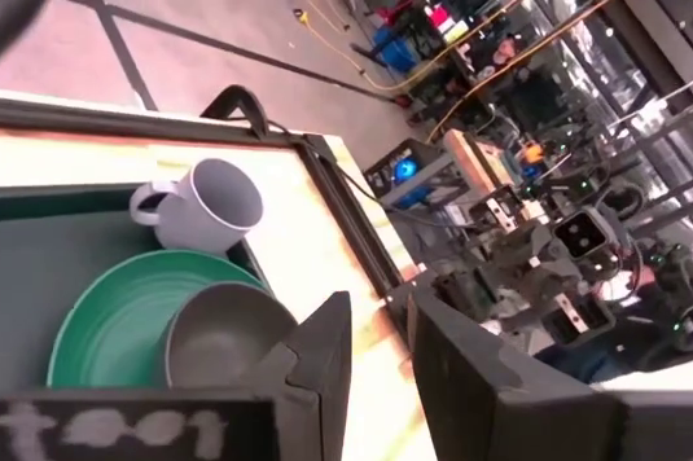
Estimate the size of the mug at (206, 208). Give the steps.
True size ≈ 11.6 cm
Endpoints: (154, 231), (257, 187)
Size in pixels = sqrt((257 - 154)^2 + (231 - 187)^2) = 112 px
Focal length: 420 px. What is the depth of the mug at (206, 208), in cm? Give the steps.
Distance = focal length * true size / size in pixels = 420 * 11.6 / 112 = 43.5 cm
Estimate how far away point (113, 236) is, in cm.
41.1
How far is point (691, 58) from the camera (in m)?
3.604
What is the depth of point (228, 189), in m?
0.465
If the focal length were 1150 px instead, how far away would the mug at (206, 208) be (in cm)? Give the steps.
Distance = focal length * true size / size in pixels = 1150 * 11.6 / 112 = 119.1 cm
